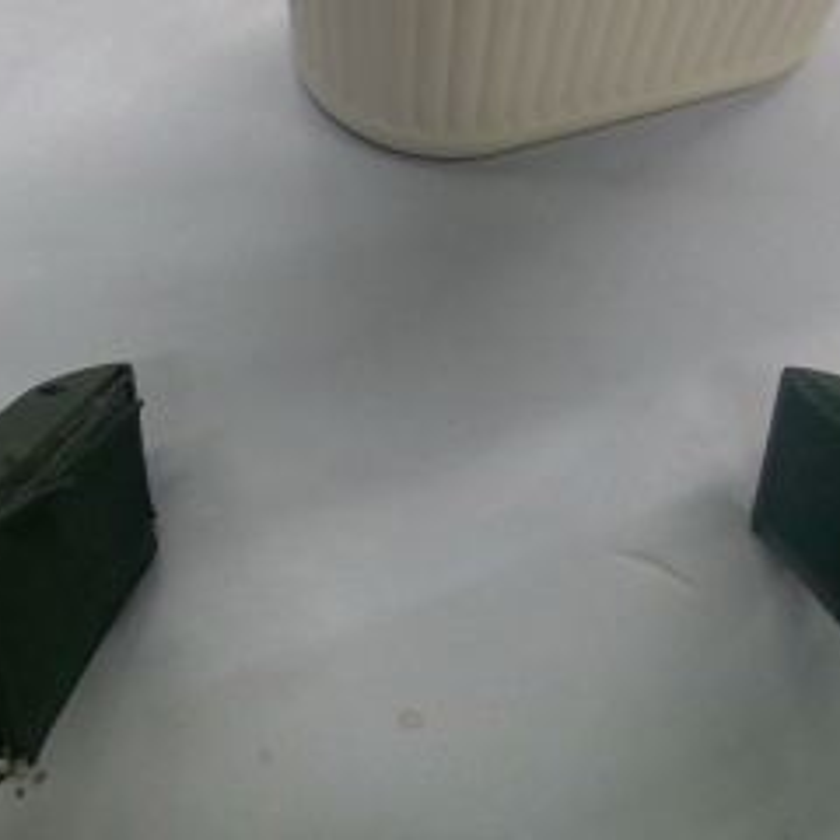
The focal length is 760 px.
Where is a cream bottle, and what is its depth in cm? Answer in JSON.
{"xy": [558, 71], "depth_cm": 11.7}
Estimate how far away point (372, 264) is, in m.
0.120
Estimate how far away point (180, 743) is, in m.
0.091
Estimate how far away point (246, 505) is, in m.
0.103
